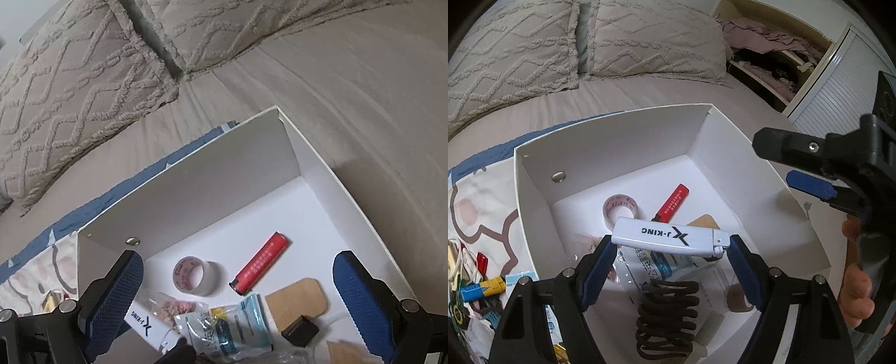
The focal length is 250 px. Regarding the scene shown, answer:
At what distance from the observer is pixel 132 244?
0.981 feet

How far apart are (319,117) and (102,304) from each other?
0.36m

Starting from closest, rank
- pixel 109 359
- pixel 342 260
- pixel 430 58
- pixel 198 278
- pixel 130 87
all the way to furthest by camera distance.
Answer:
pixel 342 260 → pixel 109 359 → pixel 198 278 → pixel 430 58 → pixel 130 87

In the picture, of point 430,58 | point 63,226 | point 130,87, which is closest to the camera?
point 430,58

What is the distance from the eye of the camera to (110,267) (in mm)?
271

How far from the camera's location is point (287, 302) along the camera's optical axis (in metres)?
0.22

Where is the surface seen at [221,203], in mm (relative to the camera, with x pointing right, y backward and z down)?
(-3, -288, 24)

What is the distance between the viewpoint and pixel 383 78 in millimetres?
334

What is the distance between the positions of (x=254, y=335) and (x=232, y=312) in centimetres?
3.3

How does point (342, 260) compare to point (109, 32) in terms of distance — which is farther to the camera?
point (109, 32)

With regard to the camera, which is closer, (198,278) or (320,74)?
(198,278)

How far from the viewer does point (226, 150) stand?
0.768 feet

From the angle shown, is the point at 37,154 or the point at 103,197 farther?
the point at 37,154

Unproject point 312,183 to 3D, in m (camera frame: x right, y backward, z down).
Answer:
(0.094, -0.256, 0.001)

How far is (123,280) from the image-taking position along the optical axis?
0.301 feet

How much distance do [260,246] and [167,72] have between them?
0.48m

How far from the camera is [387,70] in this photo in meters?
0.34

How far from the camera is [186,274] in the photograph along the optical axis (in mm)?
266

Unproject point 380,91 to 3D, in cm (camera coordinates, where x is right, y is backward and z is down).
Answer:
(24.6, -32.4, -14.5)

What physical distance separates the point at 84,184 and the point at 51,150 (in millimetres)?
156

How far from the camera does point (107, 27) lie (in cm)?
45.9

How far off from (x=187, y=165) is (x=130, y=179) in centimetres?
22.4

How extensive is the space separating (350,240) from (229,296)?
0.14 m
